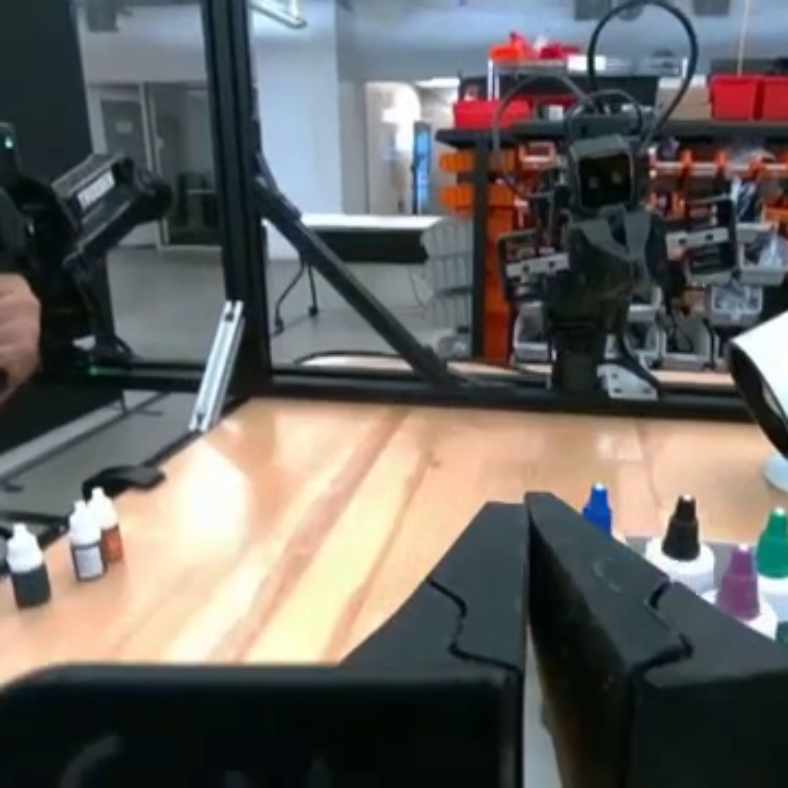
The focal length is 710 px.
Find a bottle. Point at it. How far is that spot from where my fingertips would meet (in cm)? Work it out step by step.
Where the fingertips would meet: at (522, 519), depth ≈ 10.9 cm
Bottle: at (20, 548), depth ≈ 40.9 cm
Ahead = object depth - fingertip depth = 40.9 - 10.9 = 30.0 cm
Right of the fingertips ≈ -26.1 cm
Down from the fingertips ≈ 6.9 cm
Distance = sqrt(ahead^2 + right^2 + down^2) = sqrt(30.0^2 + (-26.1)^2 + 6.9^2) = 40.4 cm
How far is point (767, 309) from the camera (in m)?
2.223
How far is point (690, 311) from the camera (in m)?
2.200
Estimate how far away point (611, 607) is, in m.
0.070
